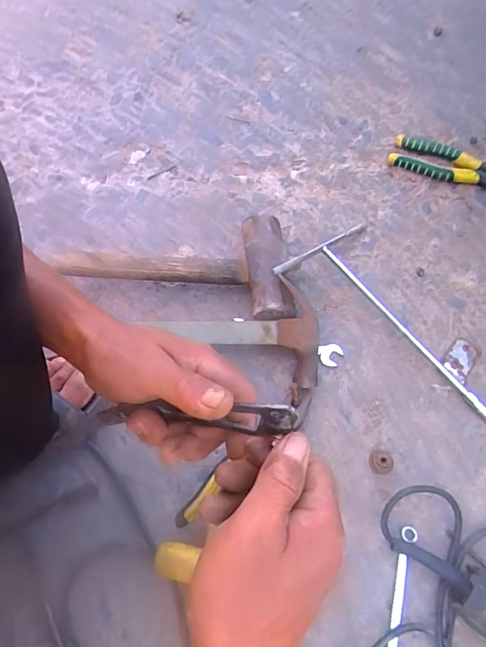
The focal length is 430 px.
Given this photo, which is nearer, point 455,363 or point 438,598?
point 438,598

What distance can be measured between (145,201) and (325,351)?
1.151 ft

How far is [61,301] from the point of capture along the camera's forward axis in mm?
306

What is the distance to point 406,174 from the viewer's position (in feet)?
2.08

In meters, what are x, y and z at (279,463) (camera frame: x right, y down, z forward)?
(0.020, 0.076, 0.228)

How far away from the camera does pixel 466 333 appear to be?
1.724ft

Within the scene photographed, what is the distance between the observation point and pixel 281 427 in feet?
0.83

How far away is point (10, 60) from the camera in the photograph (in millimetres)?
799

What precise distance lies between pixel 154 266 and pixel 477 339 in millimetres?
407

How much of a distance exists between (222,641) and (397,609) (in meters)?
0.30

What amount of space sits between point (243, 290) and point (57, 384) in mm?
252

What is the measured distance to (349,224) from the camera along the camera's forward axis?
1.973 feet

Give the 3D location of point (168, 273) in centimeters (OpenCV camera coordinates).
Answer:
(-9.2, -6.1, 53.6)

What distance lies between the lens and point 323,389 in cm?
50.4

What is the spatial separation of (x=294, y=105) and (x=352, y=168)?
158 mm

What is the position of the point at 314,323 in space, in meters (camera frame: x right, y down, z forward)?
(0.080, 0.001, 0.477)

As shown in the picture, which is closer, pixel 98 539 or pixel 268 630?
pixel 268 630

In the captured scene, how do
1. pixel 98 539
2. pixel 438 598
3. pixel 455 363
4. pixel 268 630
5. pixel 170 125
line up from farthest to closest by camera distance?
pixel 170 125 → pixel 455 363 → pixel 98 539 → pixel 438 598 → pixel 268 630

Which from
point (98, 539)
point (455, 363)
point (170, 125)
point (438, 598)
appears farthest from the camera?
point (170, 125)

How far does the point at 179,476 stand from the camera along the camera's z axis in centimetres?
47.4

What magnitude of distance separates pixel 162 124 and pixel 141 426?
0.56 m

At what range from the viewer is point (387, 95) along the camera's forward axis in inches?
27.90

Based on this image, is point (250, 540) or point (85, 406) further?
point (85, 406)
